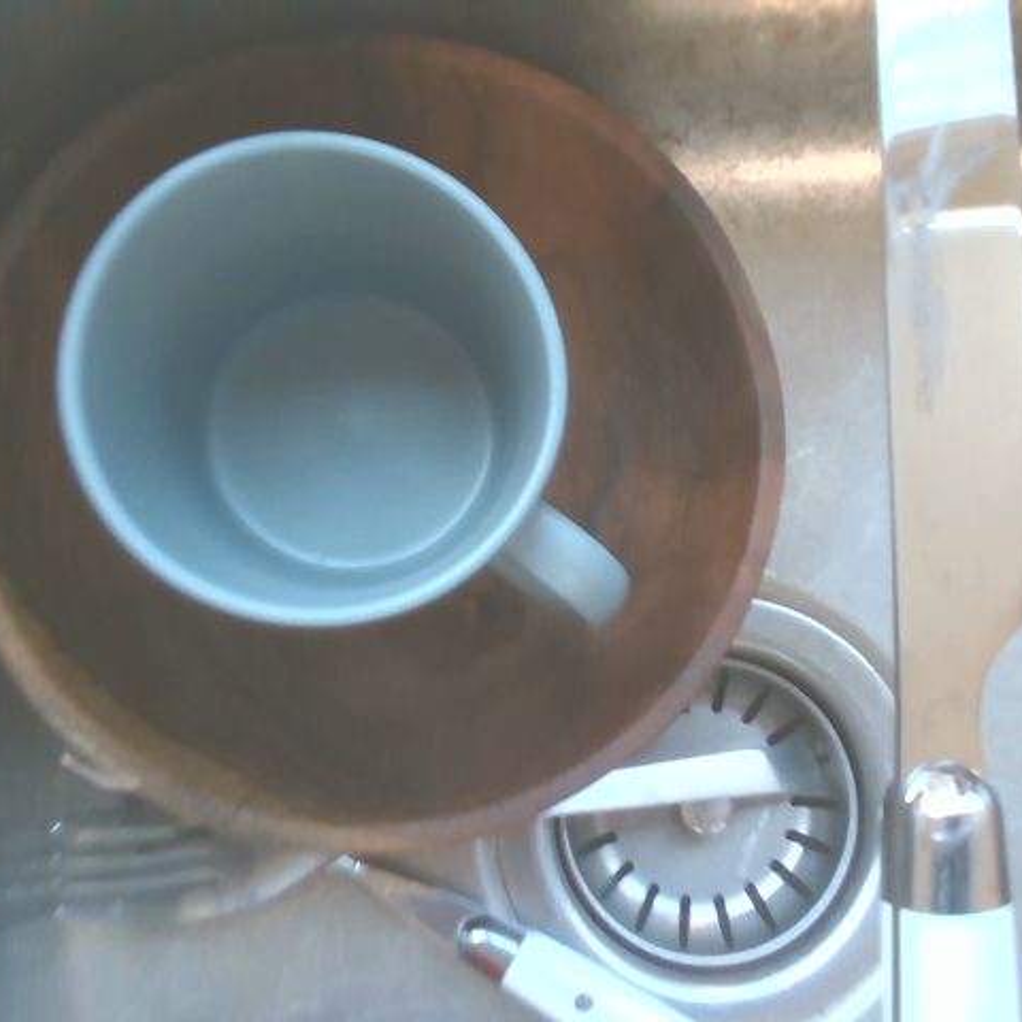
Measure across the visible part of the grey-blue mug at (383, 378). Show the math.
Actual size ≈ 8.8 cm
Edges: (58, 378), (565, 378)
Size in the image = 565 - 58 = 507 px
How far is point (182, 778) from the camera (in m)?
0.26
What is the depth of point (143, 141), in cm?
27.6
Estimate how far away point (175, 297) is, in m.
0.26
